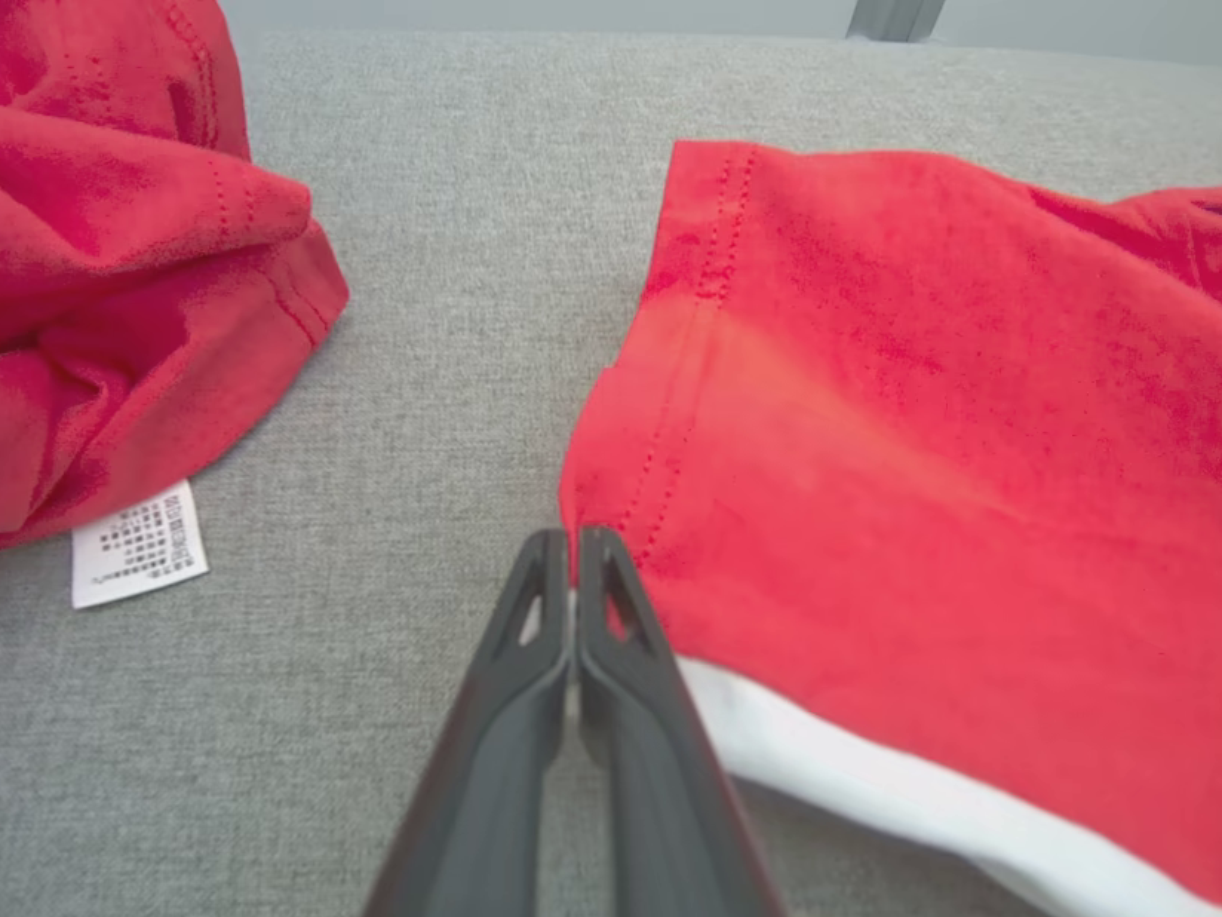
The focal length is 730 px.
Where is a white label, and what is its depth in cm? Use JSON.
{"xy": [138, 546], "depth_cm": 15.2}
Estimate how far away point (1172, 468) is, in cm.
14.5
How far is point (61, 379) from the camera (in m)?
0.146
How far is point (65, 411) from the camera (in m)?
0.144
